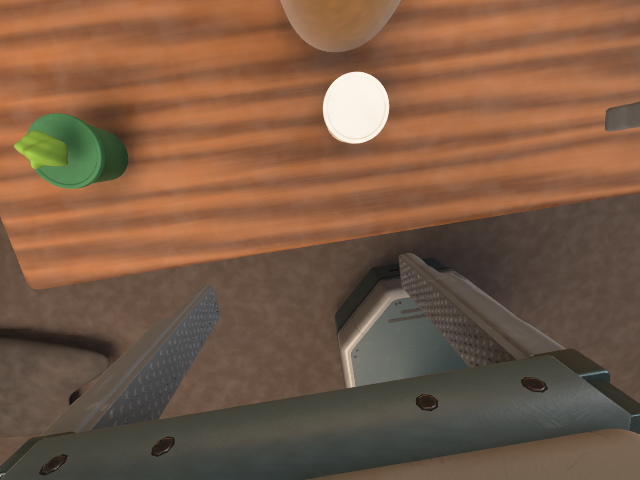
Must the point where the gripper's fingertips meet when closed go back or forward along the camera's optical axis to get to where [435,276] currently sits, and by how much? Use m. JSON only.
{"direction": "back", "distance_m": 0.050}

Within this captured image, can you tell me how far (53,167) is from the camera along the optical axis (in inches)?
16.81

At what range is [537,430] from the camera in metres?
0.055

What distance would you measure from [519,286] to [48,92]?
4.737 ft

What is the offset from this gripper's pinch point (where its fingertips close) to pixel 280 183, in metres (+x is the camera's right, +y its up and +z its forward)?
(-0.063, 0.133, 0.321)

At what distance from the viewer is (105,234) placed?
21.01 inches

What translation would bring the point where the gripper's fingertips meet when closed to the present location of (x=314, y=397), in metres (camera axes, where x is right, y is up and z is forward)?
(0.007, -0.006, -0.134)

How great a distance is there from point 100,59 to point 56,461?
1.988ft

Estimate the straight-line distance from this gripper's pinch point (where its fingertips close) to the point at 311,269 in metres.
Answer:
0.886

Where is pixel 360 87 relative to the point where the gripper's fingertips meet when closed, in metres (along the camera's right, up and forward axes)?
(0.065, 0.245, 0.206)

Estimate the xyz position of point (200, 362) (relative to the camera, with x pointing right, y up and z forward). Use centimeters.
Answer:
(-46.9, -48.1, 115.4)

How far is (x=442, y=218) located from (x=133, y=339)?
1.176 metres

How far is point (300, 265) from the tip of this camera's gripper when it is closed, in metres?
0.882

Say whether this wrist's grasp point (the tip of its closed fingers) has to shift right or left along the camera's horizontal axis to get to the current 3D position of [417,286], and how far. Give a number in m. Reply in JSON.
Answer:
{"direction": "right", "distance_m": 0.065}

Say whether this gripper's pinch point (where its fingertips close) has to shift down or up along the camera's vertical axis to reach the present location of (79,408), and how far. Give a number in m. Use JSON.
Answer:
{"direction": "down", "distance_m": 0.024}

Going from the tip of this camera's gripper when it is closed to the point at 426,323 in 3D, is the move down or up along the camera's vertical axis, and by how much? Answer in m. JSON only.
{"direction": "down", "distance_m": 0.214}

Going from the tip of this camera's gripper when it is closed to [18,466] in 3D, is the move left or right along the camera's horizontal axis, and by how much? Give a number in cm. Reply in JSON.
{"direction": "left", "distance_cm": 5.9}

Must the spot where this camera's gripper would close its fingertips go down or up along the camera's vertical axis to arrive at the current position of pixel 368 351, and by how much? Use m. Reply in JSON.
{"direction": "down", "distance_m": 0.301}

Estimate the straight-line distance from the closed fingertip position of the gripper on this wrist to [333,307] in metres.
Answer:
0.949

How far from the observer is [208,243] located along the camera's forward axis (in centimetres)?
54.5
